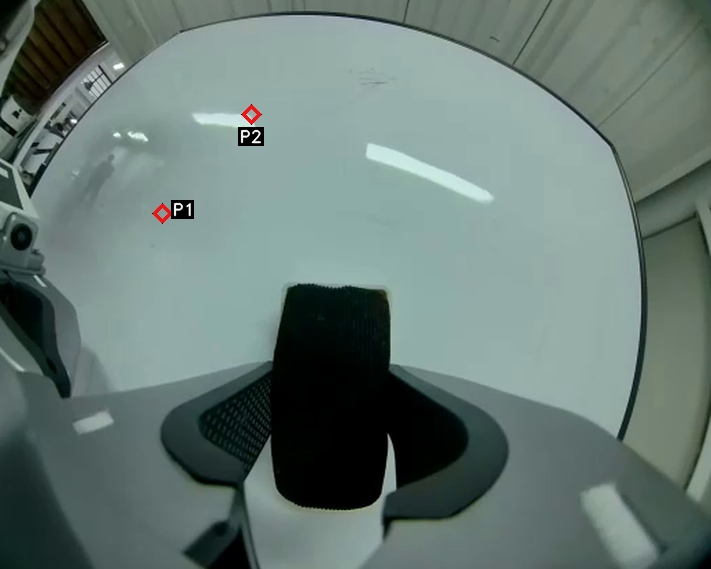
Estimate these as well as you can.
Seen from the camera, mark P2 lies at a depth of 14.7 cm.
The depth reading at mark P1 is 13.2 cm.
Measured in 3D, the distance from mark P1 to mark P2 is 12.5 cm.
